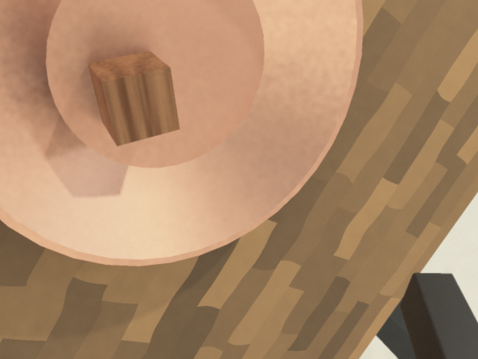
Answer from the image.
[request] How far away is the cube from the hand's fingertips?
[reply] 70 mm.
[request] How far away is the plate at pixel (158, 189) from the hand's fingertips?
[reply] 91 mm.
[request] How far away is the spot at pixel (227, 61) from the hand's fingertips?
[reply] 104 mm.
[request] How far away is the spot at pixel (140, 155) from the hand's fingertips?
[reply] 91 mm.
